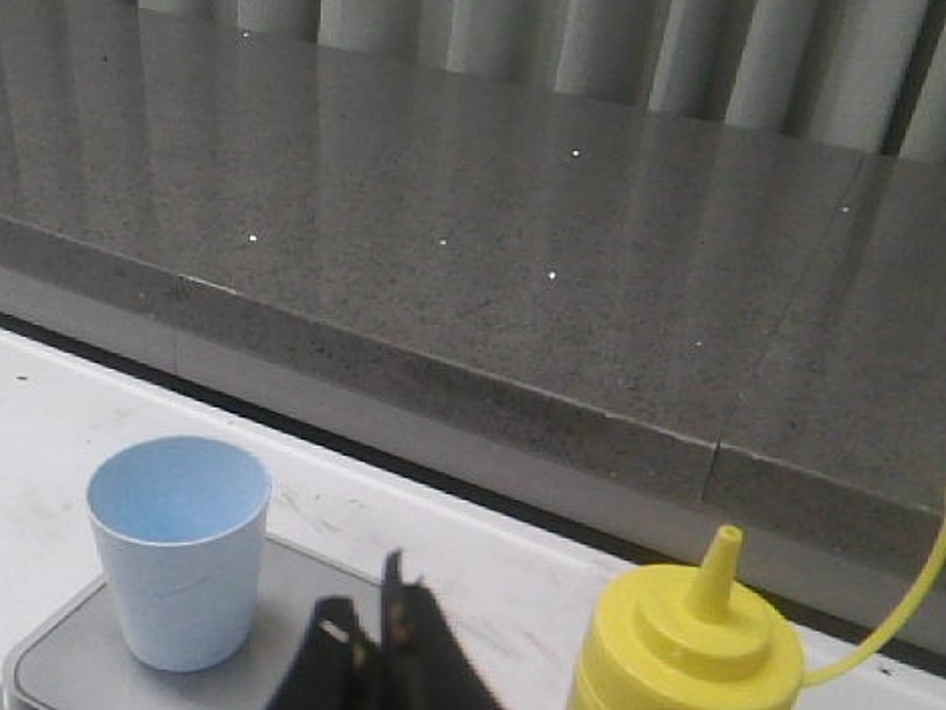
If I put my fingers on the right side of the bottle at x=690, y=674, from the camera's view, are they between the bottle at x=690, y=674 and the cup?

no

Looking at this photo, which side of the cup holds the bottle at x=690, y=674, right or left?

right

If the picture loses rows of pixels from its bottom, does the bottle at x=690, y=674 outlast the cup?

no

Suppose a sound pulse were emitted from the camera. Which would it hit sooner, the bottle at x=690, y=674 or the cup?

the bottle

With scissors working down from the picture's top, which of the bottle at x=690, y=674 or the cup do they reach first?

the cup

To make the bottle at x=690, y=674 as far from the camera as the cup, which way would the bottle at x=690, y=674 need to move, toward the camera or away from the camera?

away from the camera

